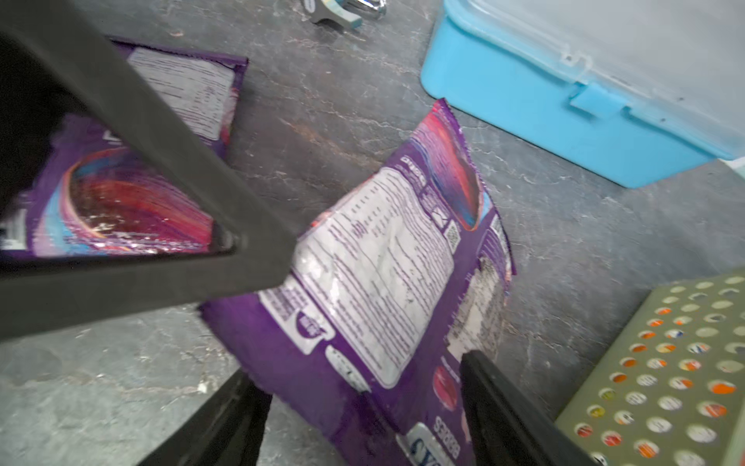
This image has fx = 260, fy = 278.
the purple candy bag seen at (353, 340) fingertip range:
0.02 m
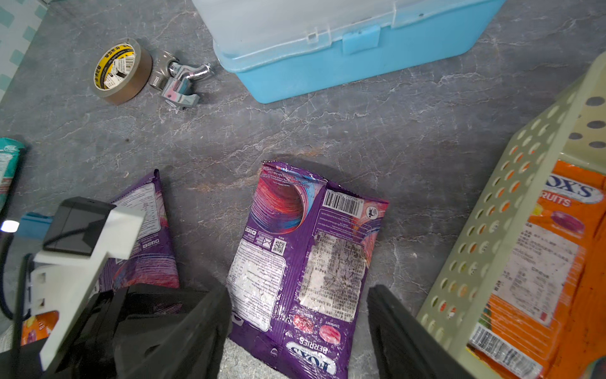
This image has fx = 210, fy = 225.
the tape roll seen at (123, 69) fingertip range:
0.43 m
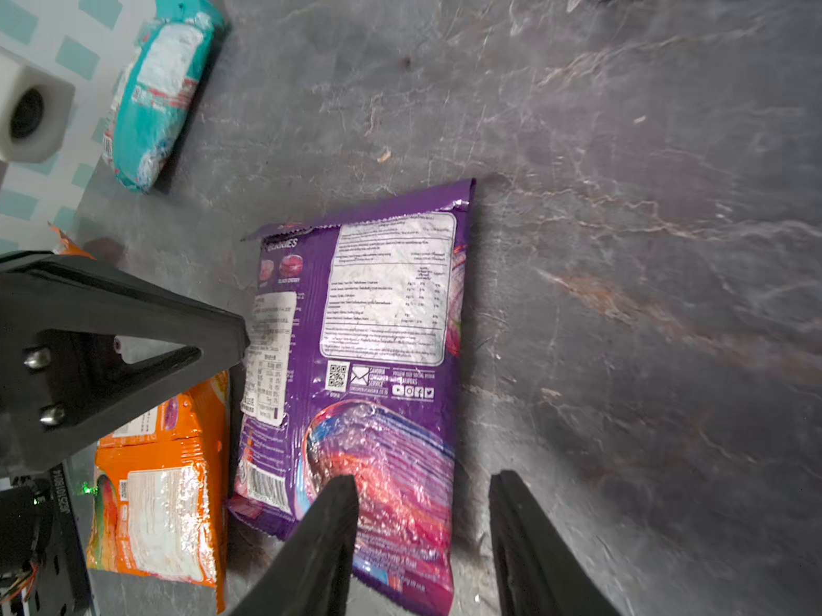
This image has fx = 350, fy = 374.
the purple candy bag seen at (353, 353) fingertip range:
0.07 m
